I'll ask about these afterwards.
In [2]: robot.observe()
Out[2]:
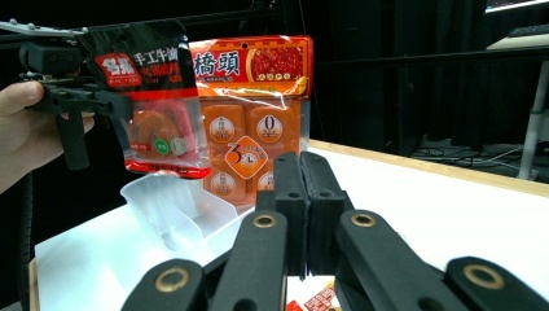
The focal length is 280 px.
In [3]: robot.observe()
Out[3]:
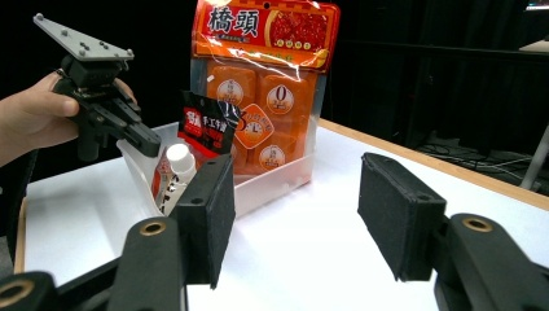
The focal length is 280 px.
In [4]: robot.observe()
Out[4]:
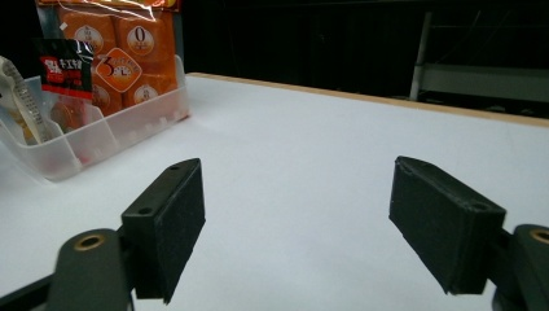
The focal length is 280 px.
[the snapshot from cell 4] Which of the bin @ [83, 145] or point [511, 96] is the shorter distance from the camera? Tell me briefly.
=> Looks like the bin @ [83, 145].
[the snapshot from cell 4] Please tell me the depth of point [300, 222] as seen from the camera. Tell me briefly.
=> 24.0 centimeters or so.
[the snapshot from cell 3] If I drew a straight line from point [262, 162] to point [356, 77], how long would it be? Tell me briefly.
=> Best guess: 142.4 centimeters.
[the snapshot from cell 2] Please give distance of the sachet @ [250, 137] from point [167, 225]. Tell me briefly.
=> About 17.7 centimeters, straight-line.
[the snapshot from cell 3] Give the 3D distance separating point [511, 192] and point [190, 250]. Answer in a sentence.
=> I get 47.5 centimeters.
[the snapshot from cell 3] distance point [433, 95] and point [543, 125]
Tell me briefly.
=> About 66.3 centimeters.
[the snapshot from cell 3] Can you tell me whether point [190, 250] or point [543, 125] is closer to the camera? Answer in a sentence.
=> Point [190, 250] is nearer.
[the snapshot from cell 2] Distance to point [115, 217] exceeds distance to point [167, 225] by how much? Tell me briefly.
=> 7.4 centimeters.
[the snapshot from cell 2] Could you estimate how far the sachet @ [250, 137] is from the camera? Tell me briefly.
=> About 40.0 centimeters.
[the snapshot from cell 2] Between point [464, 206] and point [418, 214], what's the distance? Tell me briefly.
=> About 5.9 centimeters apart.
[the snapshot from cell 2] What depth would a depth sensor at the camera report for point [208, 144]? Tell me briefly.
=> Maybe 40.5 centimeters.
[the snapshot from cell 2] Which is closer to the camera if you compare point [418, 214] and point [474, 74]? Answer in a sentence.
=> Point [418, 214] is closer to the camera.
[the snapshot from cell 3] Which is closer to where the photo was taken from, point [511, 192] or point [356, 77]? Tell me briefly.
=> Should be point [511, 192].
